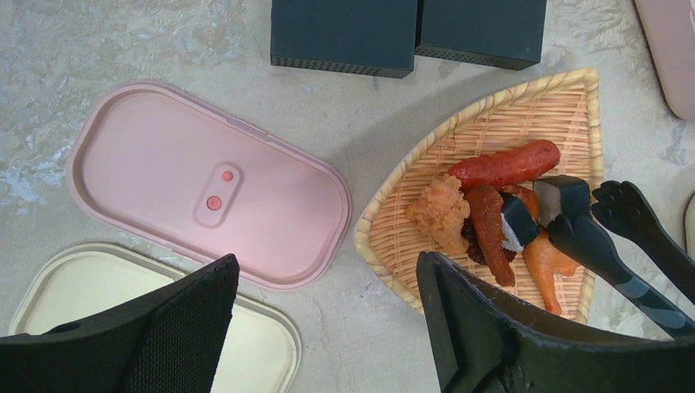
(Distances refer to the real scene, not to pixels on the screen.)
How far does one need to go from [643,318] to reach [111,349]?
0.445 metres

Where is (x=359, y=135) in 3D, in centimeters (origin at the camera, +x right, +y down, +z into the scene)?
(0.5, -4.9, 27.1)

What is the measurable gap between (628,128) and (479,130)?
16.7cm

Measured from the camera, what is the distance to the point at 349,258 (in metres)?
0.278

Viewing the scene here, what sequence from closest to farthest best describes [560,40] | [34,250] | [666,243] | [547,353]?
[547,353] → [666,243] → [34,250] → [560,40]

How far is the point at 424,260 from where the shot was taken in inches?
5.51

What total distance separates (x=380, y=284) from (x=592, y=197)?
0.573ft

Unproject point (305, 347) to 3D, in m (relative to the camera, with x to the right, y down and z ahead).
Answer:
(-0.038, 0.117, 0.277)

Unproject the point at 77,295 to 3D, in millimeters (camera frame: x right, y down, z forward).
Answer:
(-188, 66, 237)

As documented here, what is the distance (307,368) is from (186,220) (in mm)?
148

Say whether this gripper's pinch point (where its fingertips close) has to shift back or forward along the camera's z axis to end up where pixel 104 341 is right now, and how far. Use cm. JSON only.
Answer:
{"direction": "back", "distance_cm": 8.5}

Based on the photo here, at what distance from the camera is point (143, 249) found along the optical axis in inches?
9.66

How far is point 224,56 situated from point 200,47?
0.017 m

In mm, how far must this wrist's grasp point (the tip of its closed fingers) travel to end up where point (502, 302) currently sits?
74

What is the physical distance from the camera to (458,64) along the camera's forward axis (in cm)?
28.2

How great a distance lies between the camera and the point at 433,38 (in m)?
0.250

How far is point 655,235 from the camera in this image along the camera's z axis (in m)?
0.212

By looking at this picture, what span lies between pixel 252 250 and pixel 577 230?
0.227 metres

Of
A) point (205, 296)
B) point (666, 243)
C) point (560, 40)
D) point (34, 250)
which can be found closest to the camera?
point (205, 296)

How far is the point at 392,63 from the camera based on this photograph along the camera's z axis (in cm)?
24.5

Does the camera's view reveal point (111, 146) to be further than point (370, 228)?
Yes

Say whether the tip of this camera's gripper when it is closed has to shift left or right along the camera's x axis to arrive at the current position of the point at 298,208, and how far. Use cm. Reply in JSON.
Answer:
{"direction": "left", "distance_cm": 3.2}

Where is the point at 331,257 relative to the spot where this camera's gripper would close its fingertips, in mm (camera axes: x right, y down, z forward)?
(-9, 20, 123)

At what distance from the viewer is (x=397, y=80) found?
27.3 cm

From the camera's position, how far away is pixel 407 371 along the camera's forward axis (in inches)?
11.70

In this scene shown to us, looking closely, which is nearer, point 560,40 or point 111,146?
point 111,146

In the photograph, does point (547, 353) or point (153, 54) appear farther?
point (153, 54)
